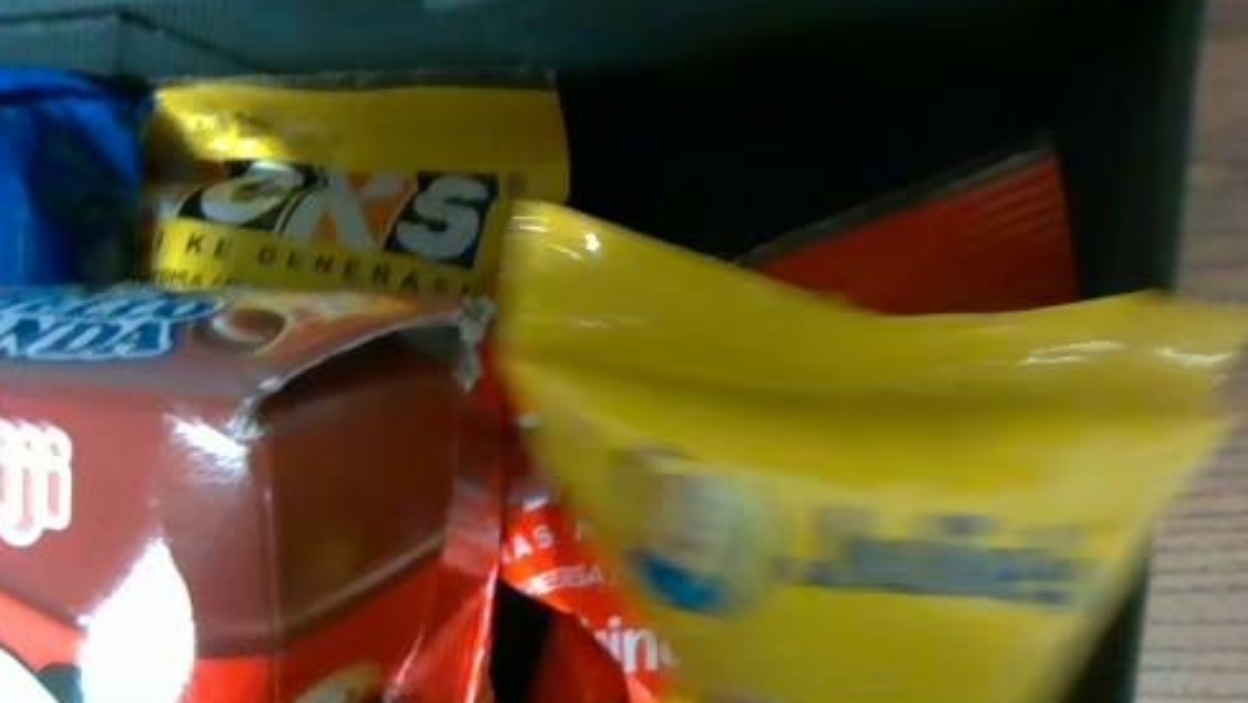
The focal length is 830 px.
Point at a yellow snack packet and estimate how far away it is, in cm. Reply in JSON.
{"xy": [337, 187], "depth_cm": 13.8}
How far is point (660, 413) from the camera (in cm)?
7.9
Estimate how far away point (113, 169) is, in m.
0.13
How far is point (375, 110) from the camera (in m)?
0.13
